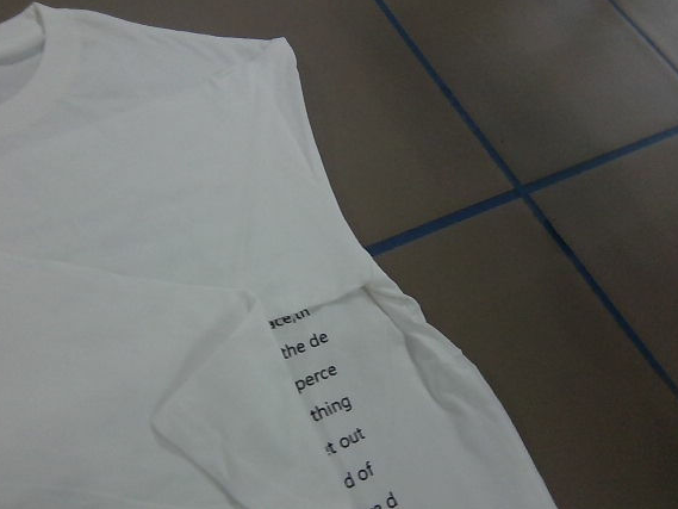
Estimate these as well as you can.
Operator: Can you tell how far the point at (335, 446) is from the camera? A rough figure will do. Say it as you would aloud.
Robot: thirty-four centimetres
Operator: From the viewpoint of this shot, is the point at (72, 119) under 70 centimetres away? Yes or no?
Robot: yes
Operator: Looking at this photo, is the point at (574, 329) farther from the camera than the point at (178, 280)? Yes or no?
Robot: yes
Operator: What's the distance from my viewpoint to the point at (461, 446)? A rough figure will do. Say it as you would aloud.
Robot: thirty-seven centimetres
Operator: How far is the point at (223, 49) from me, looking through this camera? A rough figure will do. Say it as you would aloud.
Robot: forty-seven centimetres
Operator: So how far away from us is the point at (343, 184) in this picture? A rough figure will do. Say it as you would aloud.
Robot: forty-seven centimetres
